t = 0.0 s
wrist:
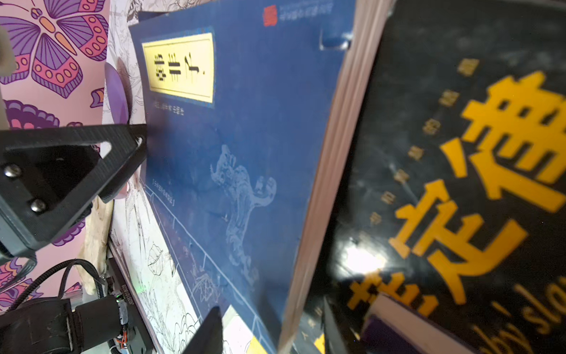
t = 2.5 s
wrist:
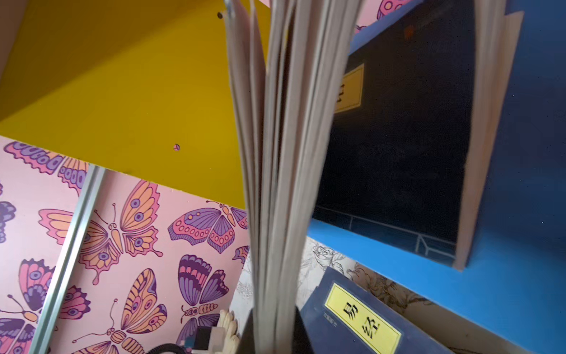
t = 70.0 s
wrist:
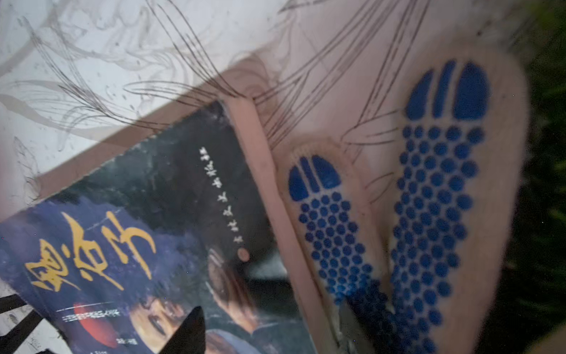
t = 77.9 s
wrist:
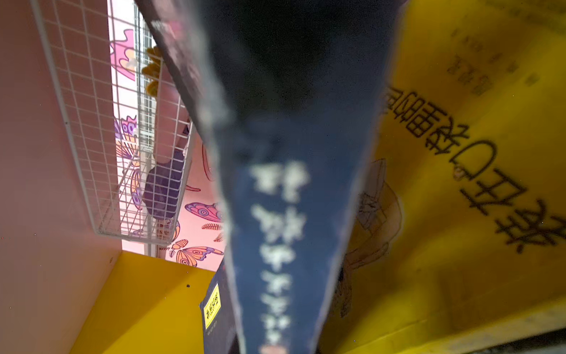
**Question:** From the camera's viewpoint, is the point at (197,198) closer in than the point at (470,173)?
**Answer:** no

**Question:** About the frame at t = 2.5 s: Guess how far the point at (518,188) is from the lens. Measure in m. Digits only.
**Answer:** 0.114

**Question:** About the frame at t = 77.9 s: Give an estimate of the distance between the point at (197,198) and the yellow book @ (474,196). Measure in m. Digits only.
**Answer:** 0.515

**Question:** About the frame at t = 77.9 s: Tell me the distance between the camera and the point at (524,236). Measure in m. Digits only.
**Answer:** 0.068

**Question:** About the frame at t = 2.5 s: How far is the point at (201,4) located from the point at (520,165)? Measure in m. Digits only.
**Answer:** 0.264

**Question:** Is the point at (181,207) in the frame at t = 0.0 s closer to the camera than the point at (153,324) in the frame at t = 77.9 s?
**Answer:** yes

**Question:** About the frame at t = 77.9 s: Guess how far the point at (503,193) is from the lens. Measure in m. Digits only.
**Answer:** 0.073

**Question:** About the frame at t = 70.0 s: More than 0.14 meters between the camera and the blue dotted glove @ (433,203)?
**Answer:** no

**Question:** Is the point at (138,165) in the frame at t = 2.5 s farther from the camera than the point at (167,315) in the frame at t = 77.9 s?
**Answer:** no

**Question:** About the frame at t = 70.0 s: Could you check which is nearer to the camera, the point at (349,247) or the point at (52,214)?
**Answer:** point at (349,247)

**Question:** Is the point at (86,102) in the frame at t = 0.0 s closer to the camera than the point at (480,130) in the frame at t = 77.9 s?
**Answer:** no

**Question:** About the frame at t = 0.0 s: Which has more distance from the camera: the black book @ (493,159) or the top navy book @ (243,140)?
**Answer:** top navy book

